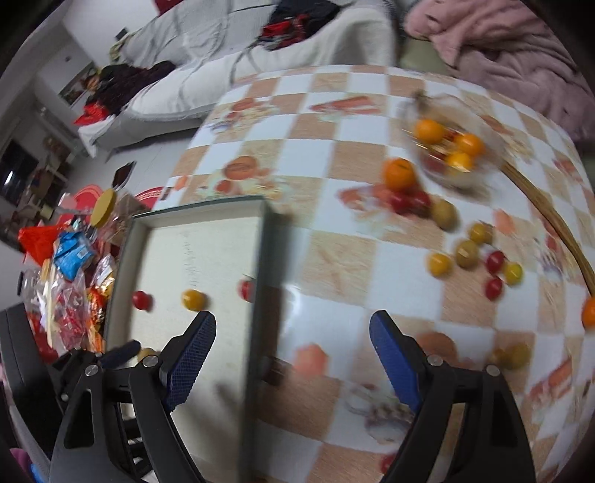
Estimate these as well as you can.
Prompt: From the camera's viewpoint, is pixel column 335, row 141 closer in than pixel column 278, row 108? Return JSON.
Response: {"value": true}

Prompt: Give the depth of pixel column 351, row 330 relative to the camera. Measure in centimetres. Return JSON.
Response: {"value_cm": 17.9}

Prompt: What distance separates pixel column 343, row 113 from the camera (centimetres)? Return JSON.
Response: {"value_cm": 27.3}

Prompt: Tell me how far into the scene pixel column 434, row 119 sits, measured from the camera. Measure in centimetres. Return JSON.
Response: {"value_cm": 21.2}

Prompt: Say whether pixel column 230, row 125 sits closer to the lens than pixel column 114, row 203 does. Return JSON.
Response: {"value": true}

